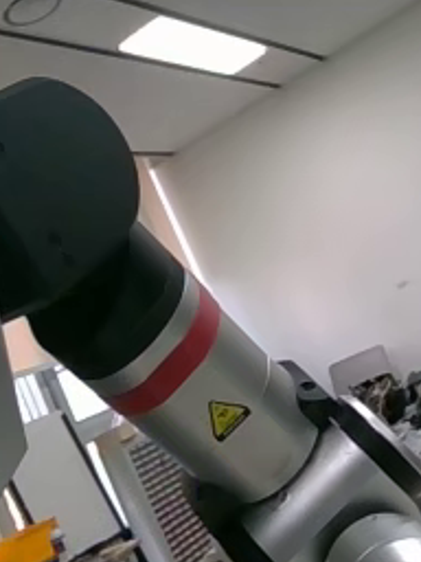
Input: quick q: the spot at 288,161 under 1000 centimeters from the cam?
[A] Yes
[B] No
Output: [A]
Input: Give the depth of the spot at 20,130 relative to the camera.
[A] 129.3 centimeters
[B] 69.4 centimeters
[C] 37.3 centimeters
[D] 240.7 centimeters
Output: [C]
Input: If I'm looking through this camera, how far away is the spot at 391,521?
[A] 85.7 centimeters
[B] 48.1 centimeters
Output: [B]
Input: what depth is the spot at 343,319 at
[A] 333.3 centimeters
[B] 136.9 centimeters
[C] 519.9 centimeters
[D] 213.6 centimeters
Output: [C]
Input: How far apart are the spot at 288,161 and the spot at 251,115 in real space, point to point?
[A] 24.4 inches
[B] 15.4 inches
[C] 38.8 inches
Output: [B]
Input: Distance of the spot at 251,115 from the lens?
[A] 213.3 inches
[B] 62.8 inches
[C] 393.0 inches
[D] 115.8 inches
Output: [A]
